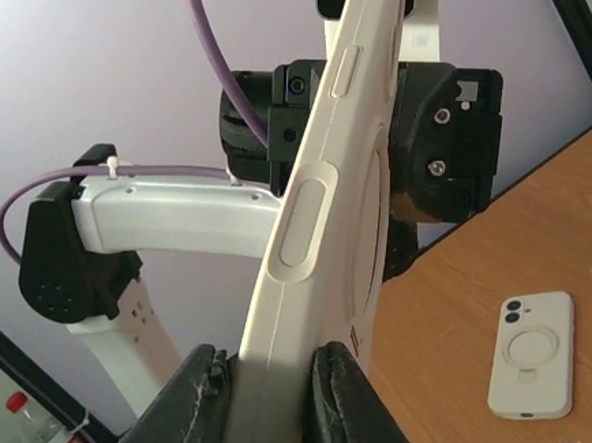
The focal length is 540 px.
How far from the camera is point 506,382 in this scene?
0.559m

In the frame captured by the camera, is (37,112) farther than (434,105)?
Yes

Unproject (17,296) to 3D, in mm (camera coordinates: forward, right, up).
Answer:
(794, -426, -115)

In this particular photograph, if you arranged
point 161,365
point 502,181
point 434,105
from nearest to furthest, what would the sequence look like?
1. point 434,105
2. point 161,365
3. point 502,181

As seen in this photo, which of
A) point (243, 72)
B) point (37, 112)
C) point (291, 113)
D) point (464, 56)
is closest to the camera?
point (291, 113)

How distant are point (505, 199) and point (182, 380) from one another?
0.801m

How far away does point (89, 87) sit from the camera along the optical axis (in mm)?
715

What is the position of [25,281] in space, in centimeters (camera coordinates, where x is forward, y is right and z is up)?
(41.0, -21.3, -4.7)

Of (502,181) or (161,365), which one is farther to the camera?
(502,181)

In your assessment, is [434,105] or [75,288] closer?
[434,105]

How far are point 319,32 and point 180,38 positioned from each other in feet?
0.657

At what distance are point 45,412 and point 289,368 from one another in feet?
2.997

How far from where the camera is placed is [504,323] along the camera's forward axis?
2.025 ft

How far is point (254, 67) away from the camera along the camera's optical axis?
0.755 m

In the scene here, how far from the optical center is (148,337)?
475 millimetres

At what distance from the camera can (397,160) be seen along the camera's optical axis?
0.699 ft

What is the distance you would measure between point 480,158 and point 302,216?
0.520 ft

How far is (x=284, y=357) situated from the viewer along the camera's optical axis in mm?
86

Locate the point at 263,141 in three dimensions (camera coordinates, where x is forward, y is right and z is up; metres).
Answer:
(0.309, -0.019, 0.047)

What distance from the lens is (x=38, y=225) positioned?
37.9cm

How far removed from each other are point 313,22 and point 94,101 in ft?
1.085

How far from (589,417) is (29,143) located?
73.0 cm

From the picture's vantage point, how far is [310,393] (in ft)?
0.273
